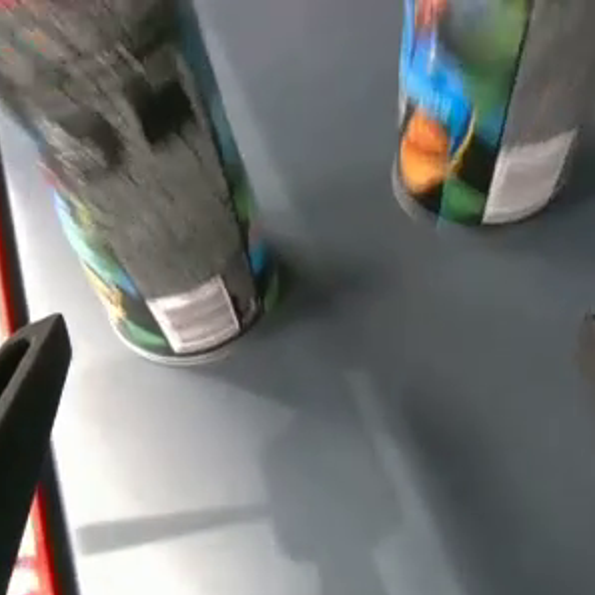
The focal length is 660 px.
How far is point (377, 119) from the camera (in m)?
0.291
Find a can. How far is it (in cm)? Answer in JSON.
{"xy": [95, 69], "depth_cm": 12.9}
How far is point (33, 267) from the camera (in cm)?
27.6
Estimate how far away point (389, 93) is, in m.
0.298
